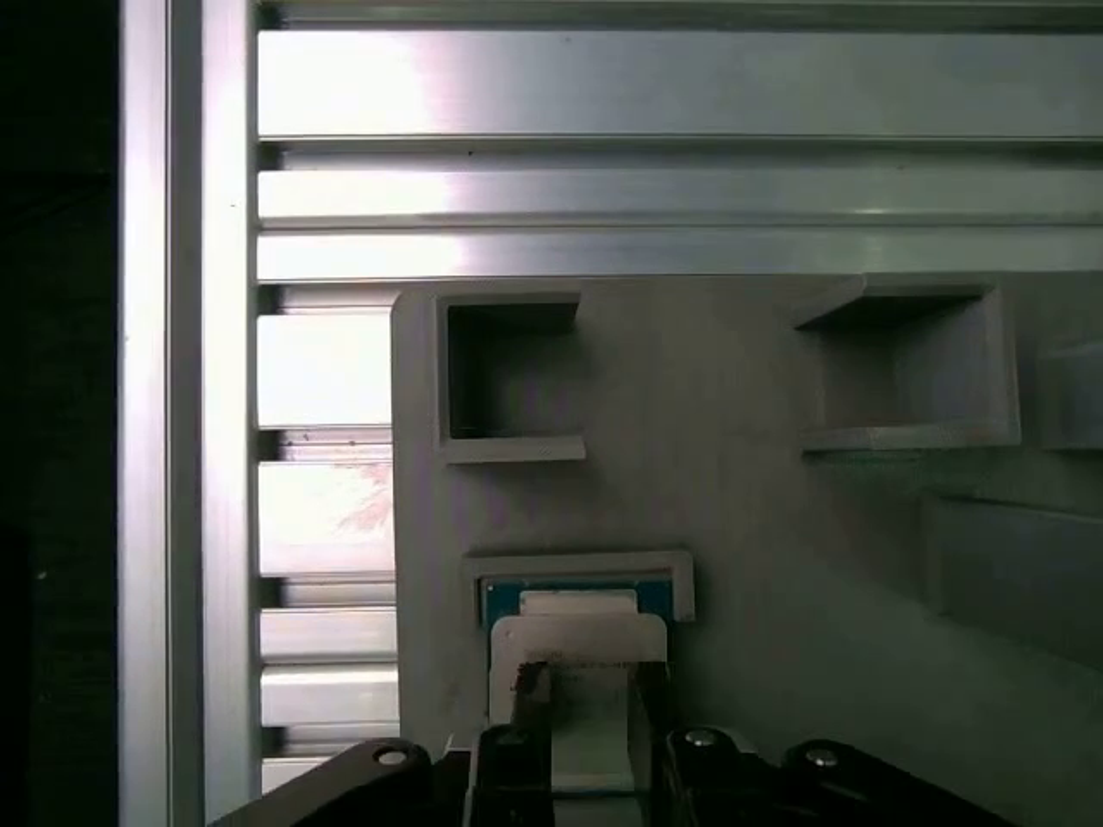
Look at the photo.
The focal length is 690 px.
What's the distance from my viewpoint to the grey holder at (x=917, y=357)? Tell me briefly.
Looks like 172 mm.
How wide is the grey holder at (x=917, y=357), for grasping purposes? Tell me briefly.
Probably around 47 mm.
